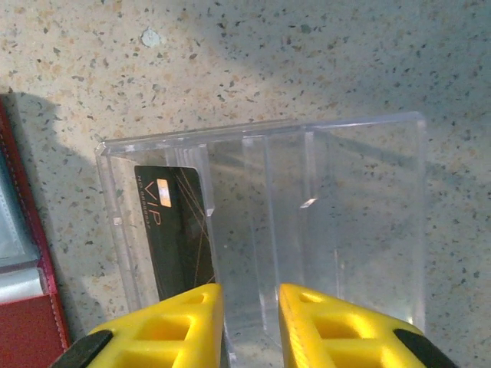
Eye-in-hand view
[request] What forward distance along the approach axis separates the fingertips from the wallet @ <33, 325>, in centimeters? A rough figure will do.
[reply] 3
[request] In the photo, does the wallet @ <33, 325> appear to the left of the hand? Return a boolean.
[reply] True
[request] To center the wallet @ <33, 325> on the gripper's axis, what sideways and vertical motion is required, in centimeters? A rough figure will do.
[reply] 11 left, then 5 down
